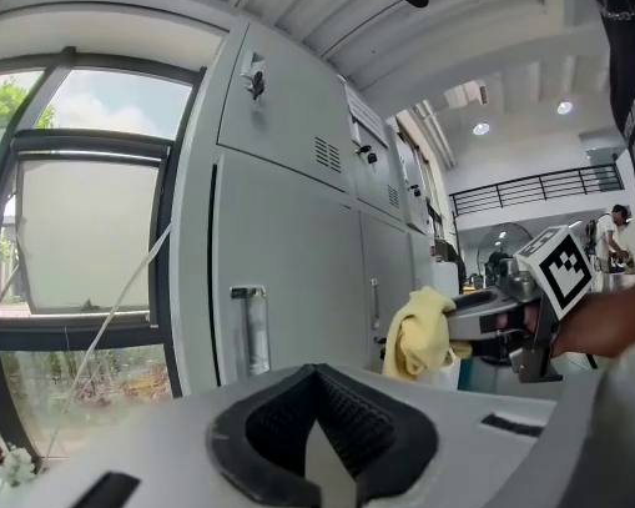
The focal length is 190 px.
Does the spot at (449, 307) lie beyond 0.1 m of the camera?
Yes.
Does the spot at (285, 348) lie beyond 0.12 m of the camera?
Yes.
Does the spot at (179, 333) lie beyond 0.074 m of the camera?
Yes.
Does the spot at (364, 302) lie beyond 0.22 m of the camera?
Yes.
